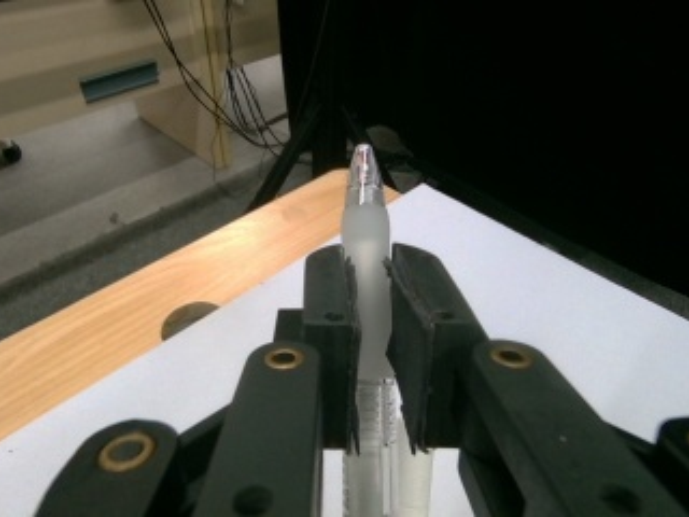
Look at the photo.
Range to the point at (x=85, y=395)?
27.5 centimeters.
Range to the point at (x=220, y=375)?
29.1 centimeters.
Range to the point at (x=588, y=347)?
32.3 centimeters.
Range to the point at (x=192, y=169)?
159.0 centimeters.
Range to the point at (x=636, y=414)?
28.7 centimeters.
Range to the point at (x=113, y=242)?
131.3 centimeters.
